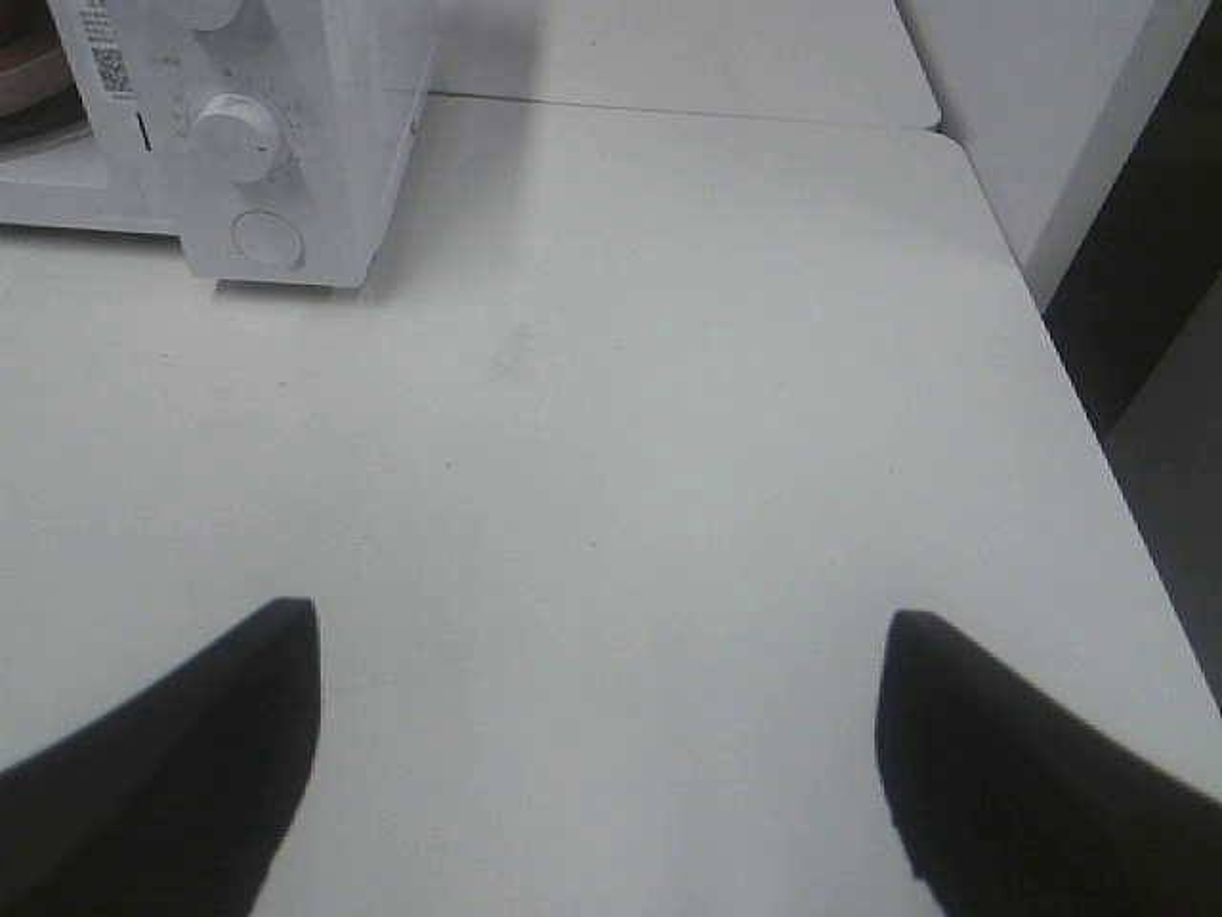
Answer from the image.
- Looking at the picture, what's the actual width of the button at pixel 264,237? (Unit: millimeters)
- 35 mm
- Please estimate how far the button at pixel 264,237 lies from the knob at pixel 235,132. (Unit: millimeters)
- 69 mm
